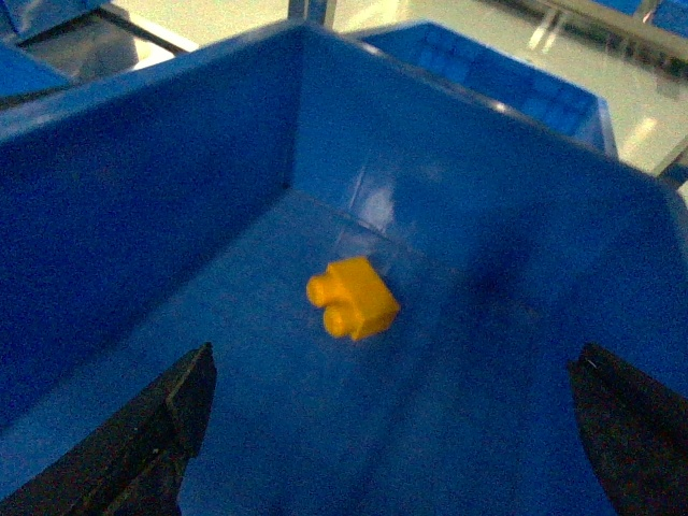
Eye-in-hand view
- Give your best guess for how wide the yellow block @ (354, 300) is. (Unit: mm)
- I'd say 58 millimeters.
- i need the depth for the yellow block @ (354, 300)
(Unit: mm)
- About 348 millimeters from the camera.
